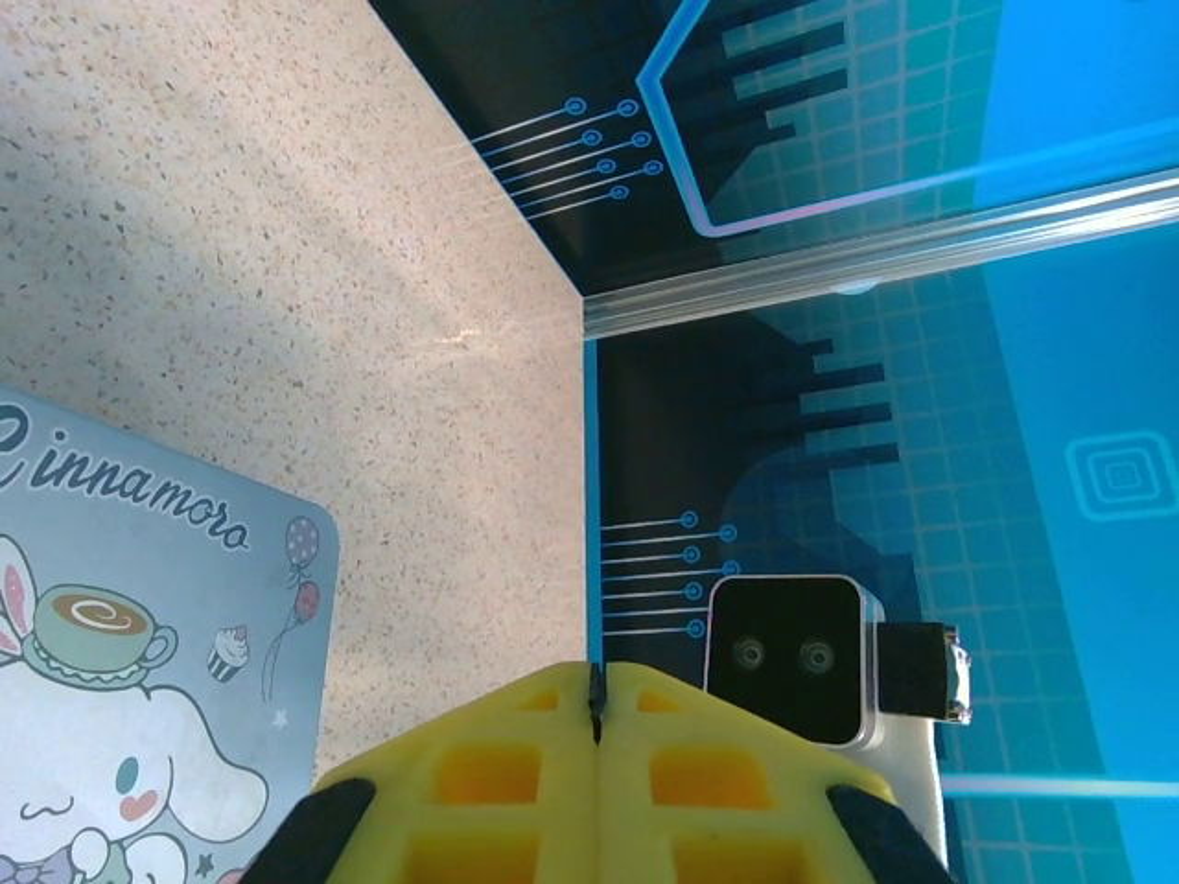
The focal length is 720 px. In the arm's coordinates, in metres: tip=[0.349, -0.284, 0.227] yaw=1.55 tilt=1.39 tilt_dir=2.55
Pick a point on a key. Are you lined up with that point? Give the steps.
Key: pixel (594, 695)
Spot straight below the gripper: left of the image
Error right in the image ≈ -0.014 m, ignoring height (the point only appears right of the landing spot because of the viewpoint)
Error up in the image ≈ -0.001 m
Image right, in the arm's axes = (cos(yaw), sin(yaw)) = (cos(1.55), sin(1.55)) = (0.021, 1.000)
Image up, in the arm's axes = (-sin(yaw), cos(yaw)) = (-1.000, 0.021)
Move = error right · image right + error up · image up = -0.014 · (0.021, 1.000) + (-0.001) · (-1.000, 0.021) = (0.001, -0.014) m
Target = tip + move = (0.349, -0.284) + (0.001, -0.014) = (0.350, -0.298) m
Length of the move = √(0.001² + (-0.014)²) = 0.014 m
Lined up (within 0.02 m)? 0.014 < 0.02, so yes
